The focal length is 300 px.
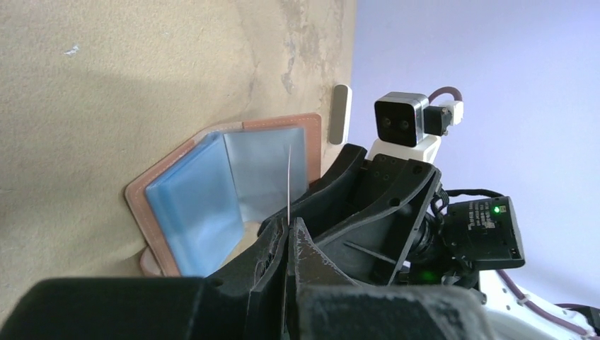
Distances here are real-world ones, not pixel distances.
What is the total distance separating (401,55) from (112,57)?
0.601 metres

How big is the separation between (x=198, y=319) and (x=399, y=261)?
8.11 inches

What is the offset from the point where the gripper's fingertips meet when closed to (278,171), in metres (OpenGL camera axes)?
(-0.012, 0.026, -0.086)

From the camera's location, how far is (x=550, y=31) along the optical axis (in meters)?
0.540

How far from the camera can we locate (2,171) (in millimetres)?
108

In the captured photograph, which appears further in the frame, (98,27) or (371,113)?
(371,113)

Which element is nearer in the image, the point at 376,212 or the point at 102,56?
the point at 102,56

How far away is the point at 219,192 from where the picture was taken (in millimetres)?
220

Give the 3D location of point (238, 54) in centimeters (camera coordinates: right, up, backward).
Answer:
(-5.2, 9.4, -24.1)

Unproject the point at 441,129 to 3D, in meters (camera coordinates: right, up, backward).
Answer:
(0.115, 0.036, -0.253)

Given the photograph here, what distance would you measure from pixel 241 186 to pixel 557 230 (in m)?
0.660

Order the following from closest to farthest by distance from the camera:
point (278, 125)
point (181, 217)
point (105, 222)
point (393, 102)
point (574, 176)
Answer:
1. point (105, 222)
2. point (181, 217)
3. point (278, 125)
4. point (393, 102)
5. point (574, 176)

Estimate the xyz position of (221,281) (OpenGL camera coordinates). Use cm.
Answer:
(-1.9, -2.5, -7.0)

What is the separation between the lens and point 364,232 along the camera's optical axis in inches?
8.17

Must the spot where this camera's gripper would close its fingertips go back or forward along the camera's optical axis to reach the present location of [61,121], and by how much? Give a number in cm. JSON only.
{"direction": "back", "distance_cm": 2.4}

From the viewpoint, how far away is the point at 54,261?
12.8 centimetres

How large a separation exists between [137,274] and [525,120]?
26.61 inches

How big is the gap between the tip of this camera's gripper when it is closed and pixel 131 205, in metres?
0.084

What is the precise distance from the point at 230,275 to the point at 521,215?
702mm

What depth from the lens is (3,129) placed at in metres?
0.107

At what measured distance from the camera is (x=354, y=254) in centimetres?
20.8

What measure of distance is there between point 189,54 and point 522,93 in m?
0.621

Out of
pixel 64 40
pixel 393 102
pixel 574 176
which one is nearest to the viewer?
pixel 64 40

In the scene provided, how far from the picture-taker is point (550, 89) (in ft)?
1.817

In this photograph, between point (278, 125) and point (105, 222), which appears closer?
point (105, 222)

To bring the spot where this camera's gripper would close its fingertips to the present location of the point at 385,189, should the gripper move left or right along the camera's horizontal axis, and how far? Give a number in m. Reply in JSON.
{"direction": "right", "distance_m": 0.073}

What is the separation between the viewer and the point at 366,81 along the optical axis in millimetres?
664
